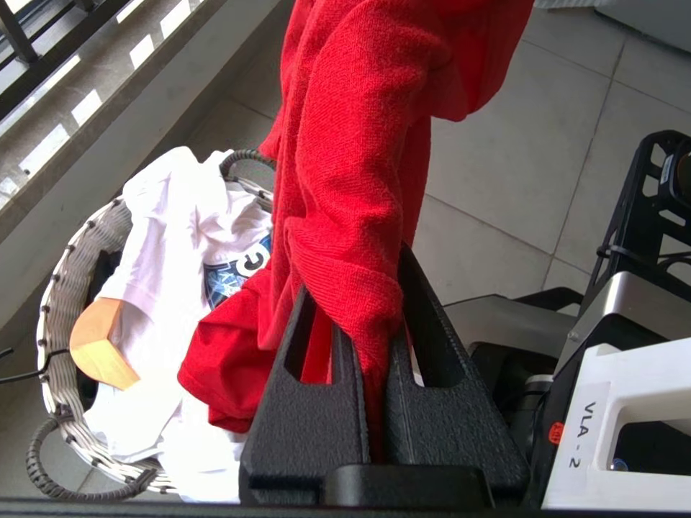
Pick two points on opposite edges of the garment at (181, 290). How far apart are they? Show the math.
True span ≈ 36.2 cm
Edges: (159, 460), (198, 163)
Apparent span = √((198 - 159)² + (460 - 163)²) = 300 px
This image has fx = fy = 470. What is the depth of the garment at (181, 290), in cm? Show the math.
Distance = focal length × true span / apparent span = 470 × 36.2 / 300 = 56.7 cm
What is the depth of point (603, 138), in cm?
119.7
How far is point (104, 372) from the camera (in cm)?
52.9
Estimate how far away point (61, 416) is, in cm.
51.7
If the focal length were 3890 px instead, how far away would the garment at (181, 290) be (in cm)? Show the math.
Distance = focal length × true span / apparent span = 3890 × 36.2 / 300 = 469.4 cm
